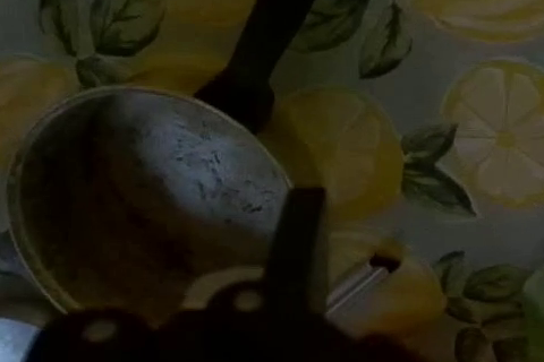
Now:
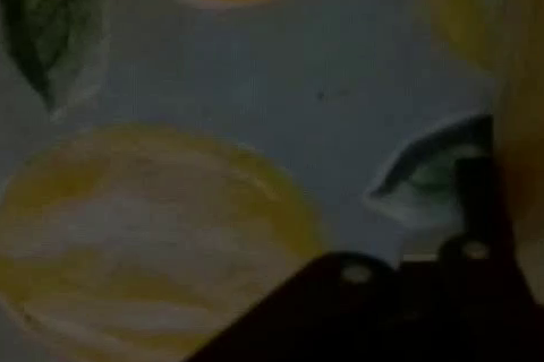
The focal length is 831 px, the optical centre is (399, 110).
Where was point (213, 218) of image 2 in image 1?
out of view
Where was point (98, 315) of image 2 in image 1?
[474, 11]
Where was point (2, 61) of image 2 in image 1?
out of view
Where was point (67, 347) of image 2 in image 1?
[463, 33]
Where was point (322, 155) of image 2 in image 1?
out of view
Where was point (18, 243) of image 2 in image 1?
out of view
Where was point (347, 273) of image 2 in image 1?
on the gripper
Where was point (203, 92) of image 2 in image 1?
out of view
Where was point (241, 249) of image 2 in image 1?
out of view
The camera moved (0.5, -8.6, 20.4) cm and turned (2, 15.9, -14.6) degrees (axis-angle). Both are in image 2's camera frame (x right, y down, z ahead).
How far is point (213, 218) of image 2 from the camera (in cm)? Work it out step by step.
Match in image 1: out of view, so can't triangulate
Depth by eye ≈ 18.2 cm
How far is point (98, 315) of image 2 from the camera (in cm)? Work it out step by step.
Match in image 1: (474, 11)
Lens distortion: small
Corrected for the turn = (474, 11) rotated by (-2, -15.9, 14.6) degrees = (263, 32)
Shift in y = 32 - 315 = -283 px
Pixels from centre = 32 - 110 = -78 px
Depth = (focal length * move down - pixels from centre * move ahead) / shift = (831 * (-8.6) - (-78) * 20.4) / (-283) = (-7146.6 - (-1591.2)) / (-283) = -5555.4 / (-283) = 19.6 cm
